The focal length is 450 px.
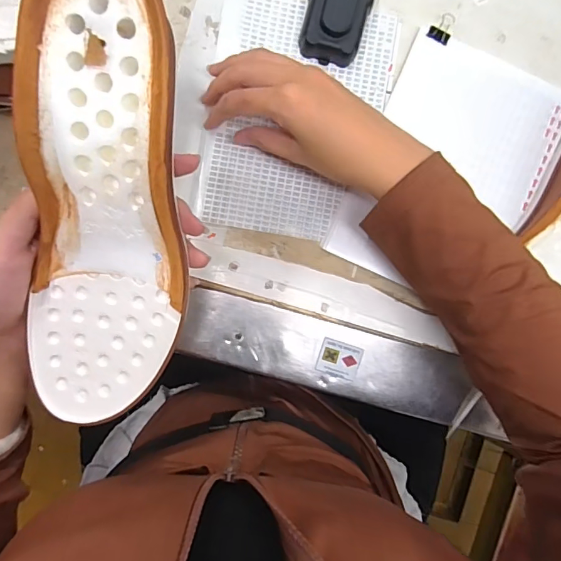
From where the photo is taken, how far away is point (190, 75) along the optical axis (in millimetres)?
374

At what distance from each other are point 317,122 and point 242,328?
0.19m

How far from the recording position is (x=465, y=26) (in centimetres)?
39.4

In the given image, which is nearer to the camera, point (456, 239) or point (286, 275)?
point (456, 239)

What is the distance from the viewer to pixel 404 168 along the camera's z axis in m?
0.30

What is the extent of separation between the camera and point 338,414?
464 millimetres

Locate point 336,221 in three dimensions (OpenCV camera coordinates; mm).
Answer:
(46, -51, 385)

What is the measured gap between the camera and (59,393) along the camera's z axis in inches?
10.98

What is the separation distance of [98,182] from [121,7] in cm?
8.1

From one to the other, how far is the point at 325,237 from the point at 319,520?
221 mm

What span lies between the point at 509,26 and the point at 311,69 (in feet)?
0.70

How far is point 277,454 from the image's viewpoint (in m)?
0.34

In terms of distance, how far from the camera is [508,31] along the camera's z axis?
0.40 meters

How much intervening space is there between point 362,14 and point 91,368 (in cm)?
34.5

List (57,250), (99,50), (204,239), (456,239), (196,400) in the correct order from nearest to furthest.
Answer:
(99,50), (57,250), (456,239), (204,239), (196,400)

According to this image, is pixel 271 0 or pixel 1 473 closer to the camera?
pixel 1 473

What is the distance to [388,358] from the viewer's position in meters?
0.42

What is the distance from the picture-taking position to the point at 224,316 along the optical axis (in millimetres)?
404

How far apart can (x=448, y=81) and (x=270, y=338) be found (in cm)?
27.3

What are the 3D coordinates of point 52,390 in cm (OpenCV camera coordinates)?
(-14.6, 7.0, 27.8)

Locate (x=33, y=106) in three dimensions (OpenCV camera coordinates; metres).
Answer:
(-0.110, -0.077, 0.189)

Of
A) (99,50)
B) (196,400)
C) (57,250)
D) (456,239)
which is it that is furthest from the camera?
(196,400)
